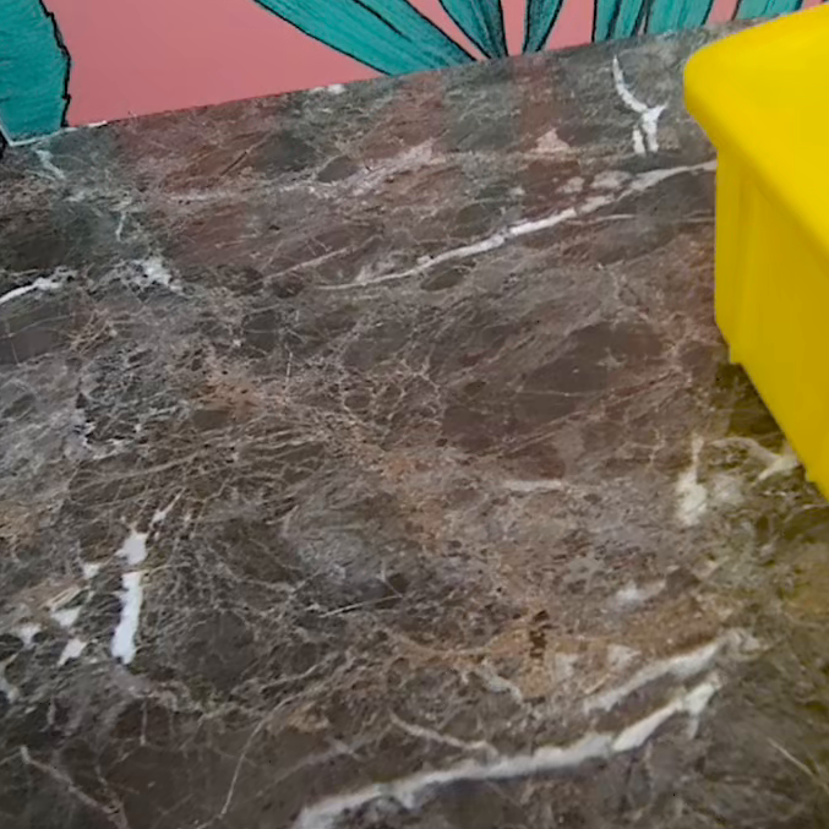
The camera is 17 centimetres above the table.
